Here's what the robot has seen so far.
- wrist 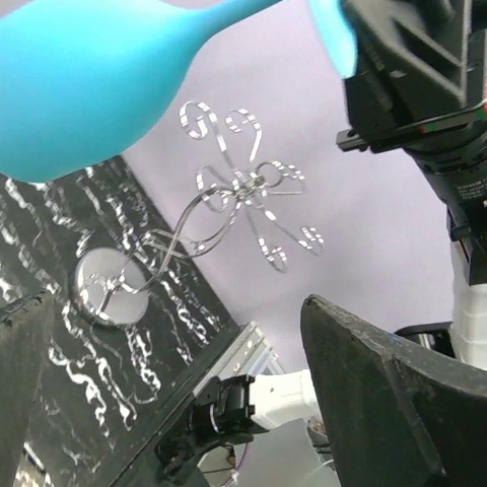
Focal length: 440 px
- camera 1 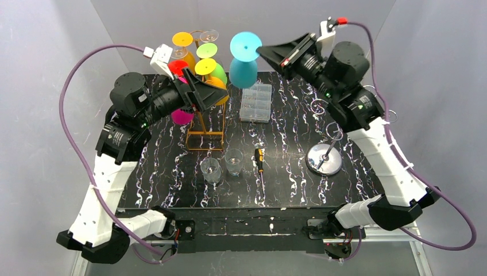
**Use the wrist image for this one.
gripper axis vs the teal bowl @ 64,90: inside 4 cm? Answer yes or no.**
no

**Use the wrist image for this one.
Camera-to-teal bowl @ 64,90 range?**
Depth: 18.4 cm.

